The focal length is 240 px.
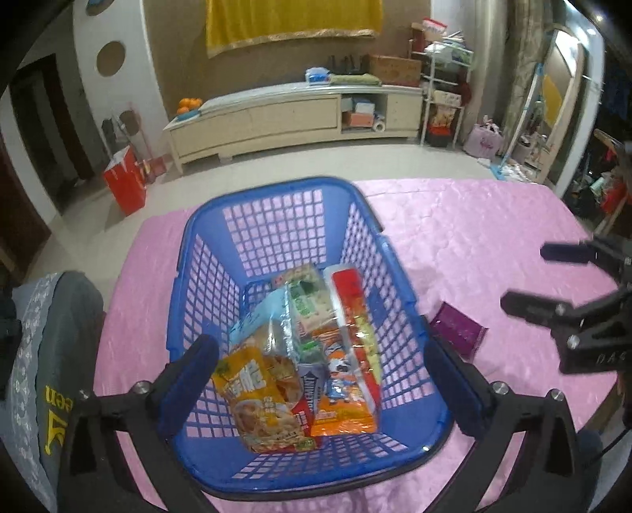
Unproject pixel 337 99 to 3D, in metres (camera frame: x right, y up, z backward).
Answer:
(0.103, 0.988, -1.204)

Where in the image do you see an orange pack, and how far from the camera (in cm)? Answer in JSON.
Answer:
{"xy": [343, 394], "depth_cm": 13.0}

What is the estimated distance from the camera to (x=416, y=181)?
1.483 feet

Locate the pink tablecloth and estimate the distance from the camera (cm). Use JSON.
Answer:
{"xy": [454, 236], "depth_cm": 35.6}

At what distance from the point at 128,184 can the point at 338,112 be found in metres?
1.349

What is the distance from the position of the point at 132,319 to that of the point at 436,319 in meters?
0.429

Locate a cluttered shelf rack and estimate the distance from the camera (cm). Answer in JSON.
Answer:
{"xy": [444, 91], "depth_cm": 112.2}

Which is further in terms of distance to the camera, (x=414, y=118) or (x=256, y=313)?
(x=414, y=118)

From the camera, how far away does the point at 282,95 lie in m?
1.128

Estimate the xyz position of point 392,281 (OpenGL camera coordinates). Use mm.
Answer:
(52, -12, -168)

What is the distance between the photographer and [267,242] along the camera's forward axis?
0.923 ft

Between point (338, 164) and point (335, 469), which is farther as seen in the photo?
point (338, 164)

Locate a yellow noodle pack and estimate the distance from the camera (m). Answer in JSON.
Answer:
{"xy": [257, 399], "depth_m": 0.155}

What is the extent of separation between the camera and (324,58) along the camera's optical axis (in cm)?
120.7

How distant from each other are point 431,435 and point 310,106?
1528 millimetres

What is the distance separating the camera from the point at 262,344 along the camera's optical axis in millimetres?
190

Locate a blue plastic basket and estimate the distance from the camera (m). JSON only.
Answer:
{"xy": [276, 205], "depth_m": 0.249}

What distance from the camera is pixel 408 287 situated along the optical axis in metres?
0.159

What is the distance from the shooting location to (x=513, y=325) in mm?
252

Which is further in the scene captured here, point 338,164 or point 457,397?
point 338,164

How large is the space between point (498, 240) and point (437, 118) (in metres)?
1.434

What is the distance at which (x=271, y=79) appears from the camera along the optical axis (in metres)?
1.290

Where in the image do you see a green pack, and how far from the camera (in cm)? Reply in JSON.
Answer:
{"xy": [308, 299], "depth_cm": 25.7}
